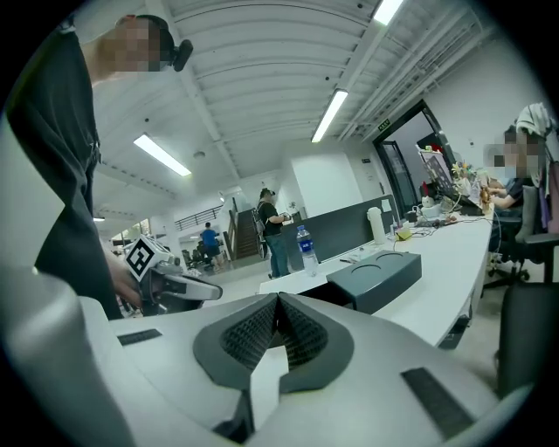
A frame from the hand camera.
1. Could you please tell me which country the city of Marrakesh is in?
Morocco
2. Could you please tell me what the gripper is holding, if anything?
The gripper doesn't appear to be holding anything.
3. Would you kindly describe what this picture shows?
A fisheye view from a gripper shows a bright office with white tables, a person standing close by on the left holding a device with a black-and-white marker, someone seated at a desk on the right, and other people in the background.
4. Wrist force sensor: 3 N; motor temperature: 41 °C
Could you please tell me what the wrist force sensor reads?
The wrist force sensor reads 3 N.
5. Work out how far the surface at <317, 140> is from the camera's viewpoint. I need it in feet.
7.3ft
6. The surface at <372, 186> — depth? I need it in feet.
9.6ft
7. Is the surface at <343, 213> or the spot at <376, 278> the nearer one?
the spot at <376, 278>
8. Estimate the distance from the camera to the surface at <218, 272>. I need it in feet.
11.0ft
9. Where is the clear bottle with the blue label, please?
On the white table
